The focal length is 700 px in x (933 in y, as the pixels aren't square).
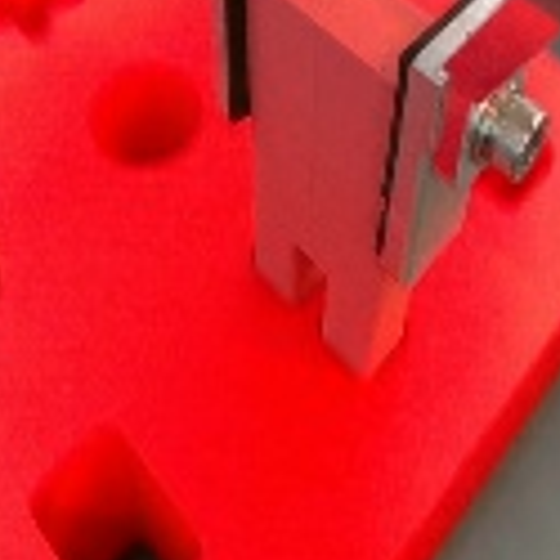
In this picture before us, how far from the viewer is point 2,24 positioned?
0.241 meters

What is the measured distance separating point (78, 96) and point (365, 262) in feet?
0.381

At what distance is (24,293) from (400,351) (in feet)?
0.317

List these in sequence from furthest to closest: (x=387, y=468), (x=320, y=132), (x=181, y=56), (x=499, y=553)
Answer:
(x=181, y=56)
(x=499, y=553)
(x=387, y=468)
(x=320, y=132)

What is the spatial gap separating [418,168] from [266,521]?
7.0 cm

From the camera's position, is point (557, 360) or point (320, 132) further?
point (557, 360)

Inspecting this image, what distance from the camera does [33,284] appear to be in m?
0.183

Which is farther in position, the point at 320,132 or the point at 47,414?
the point at 47,414

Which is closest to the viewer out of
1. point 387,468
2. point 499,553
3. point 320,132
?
point 320,132

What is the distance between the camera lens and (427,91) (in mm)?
105

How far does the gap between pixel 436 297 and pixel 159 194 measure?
7.9cm

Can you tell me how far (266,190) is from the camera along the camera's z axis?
16.1 cm

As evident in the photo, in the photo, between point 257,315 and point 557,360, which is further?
point 557,360

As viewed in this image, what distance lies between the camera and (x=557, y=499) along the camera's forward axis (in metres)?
0.209

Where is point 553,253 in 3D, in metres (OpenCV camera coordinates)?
(0.075, -0.005, 0.192)

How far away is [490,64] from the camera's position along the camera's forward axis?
0.100 m

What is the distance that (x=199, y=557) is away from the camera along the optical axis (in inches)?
6.14

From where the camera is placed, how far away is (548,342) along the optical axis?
0.179 m

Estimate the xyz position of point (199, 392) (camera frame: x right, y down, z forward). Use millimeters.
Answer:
(-19, 20, 168)

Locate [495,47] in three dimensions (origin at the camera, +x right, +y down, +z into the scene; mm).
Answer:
(31, -25, 100)

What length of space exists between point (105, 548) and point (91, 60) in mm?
115

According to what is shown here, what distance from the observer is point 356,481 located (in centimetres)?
15.8

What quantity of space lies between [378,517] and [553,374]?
0.291ft
